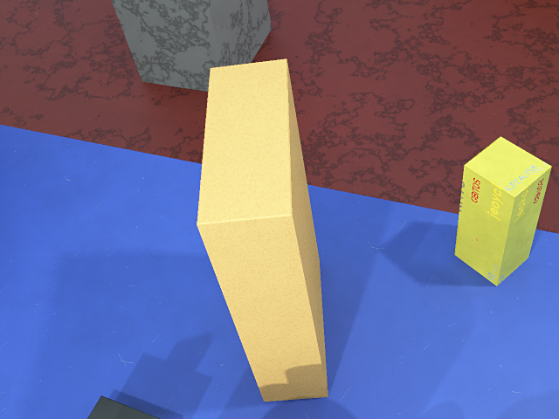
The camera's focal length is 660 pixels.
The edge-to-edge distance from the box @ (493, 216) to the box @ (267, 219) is 0.13 m.
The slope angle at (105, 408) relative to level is 0°.
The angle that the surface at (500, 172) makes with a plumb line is 90°.
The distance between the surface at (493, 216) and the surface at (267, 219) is 0.26 m.
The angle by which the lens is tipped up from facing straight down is 40°.
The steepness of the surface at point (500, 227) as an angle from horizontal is 90°.
